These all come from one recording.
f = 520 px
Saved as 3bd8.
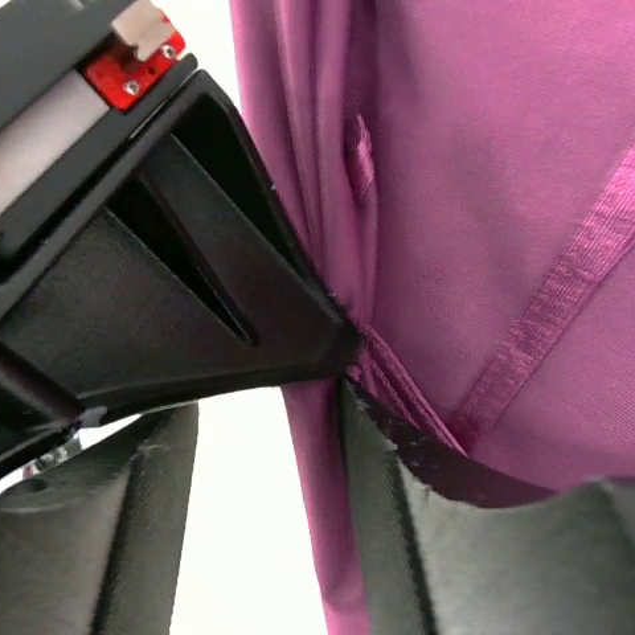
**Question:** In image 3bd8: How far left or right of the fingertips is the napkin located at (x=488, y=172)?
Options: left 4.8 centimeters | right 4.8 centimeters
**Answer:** right 4.8 centimeters

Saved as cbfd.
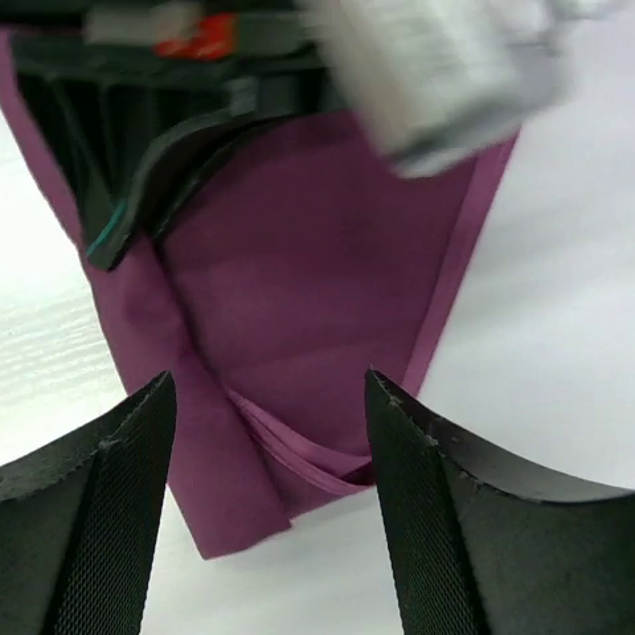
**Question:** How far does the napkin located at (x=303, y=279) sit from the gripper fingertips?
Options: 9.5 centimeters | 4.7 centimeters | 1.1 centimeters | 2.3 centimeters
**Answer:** 9.5 centimeters

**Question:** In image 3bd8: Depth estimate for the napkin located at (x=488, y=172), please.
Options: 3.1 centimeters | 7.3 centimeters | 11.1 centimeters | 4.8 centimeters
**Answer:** 11.1 centimeters

